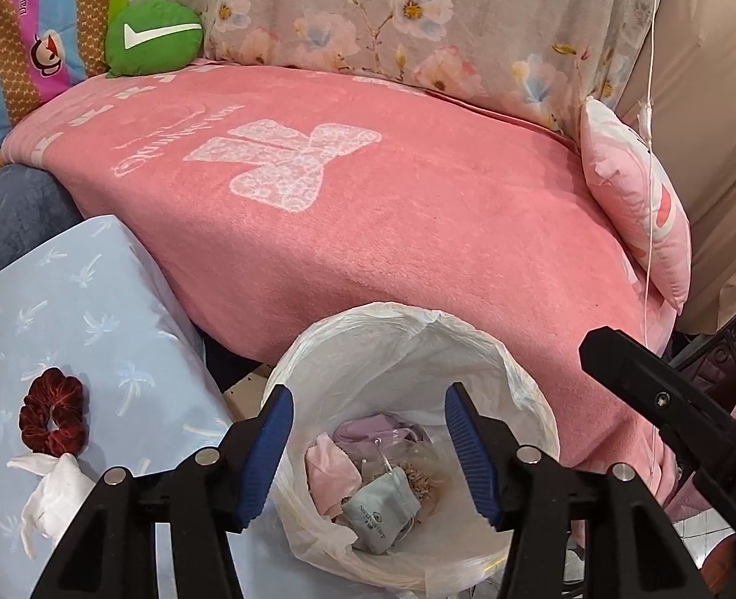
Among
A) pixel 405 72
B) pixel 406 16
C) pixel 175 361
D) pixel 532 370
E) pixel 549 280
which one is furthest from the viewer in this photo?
pixel 405 72

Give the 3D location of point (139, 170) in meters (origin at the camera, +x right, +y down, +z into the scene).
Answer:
(-0.311, -0.176, 0.359)

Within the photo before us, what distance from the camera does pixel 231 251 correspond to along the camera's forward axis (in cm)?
34.8

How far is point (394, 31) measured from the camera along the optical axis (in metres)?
0.646

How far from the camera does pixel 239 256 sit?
349 mm

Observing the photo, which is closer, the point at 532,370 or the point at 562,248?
the point at 532,370

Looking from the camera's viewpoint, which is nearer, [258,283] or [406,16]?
[258,283]

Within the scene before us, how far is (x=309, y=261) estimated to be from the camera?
32.6 cm

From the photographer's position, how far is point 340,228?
0.339 metres

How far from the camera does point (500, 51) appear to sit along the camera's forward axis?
59.2cm

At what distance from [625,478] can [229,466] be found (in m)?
0.106

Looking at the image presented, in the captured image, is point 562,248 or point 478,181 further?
point 478,181

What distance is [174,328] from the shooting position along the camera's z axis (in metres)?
0.289

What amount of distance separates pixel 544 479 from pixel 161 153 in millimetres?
536

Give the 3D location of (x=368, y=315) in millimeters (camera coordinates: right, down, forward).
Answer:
(0, 14, 300)

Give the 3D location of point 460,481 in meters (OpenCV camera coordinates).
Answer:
(0.112, 0.220, 0.355)

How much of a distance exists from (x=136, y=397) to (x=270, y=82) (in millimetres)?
734

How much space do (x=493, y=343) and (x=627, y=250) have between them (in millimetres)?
456

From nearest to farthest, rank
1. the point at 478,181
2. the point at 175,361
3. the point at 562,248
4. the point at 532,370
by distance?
the point at 175,361 → the point at 532,370 → the point at 562,248 → the point at 478,181

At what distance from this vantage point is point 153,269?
0.383 metres

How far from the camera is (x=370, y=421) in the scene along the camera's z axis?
1.398 feet

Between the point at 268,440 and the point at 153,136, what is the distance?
553 millimetres

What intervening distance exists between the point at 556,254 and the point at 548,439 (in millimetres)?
244
